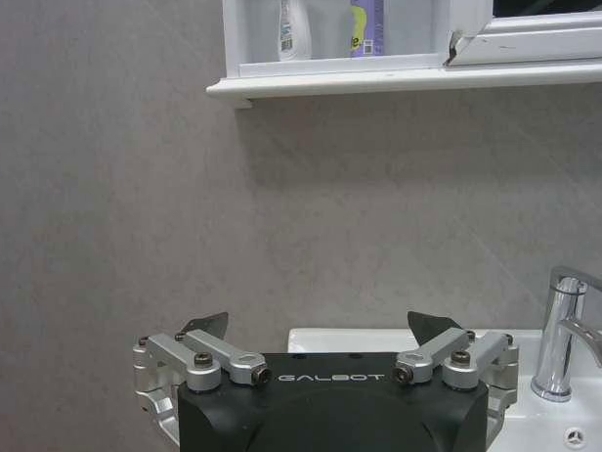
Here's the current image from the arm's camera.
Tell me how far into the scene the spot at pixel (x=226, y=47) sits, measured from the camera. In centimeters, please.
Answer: 49.7 cm.
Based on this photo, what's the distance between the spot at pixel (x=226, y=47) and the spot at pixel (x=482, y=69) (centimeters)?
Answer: 31.8 cm.
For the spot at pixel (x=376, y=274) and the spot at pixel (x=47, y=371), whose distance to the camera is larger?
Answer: The spot at pixel (x=47, y=371).
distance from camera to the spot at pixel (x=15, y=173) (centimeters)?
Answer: 66.6 cm.
